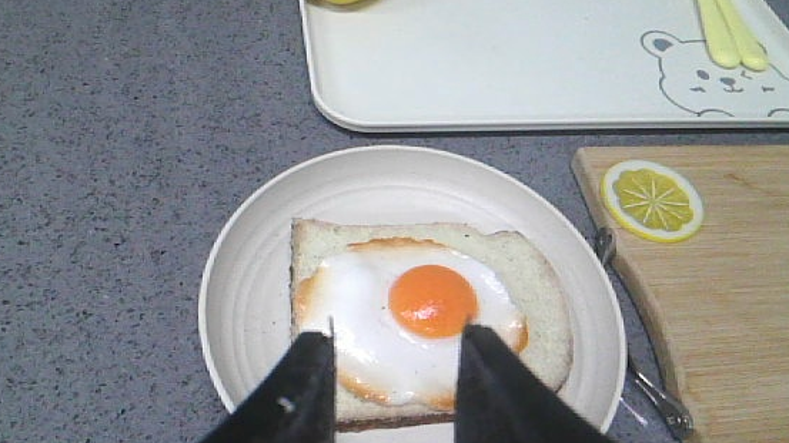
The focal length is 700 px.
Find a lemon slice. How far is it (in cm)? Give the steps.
Pixel: (647, 195)
Endpoints: (603, 176), (699, 224)
Size in pixels = sqrt((699 - 603)^2 + (224 - 176)^2) = 107 px
True size ≈ 5.8 cm
Depth = focal length * true size / size in pixels = 700 * 5.8 / 107 = 37.9 cm
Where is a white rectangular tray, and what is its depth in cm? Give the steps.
Pixel: (542, 20)
Endpoints: (303, 19), (775, 15)
Size in pixels = sqrt((775 - 303)^2 + (19 - 15)^2) = 472 px
True size ≈ 37.4 cm
Depth = focal length * true size / size in pixels = 700 * 37.4 / 472 = 55.5 cm
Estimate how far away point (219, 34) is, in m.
0.468
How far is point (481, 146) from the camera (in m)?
0.438
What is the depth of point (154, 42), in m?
0.454
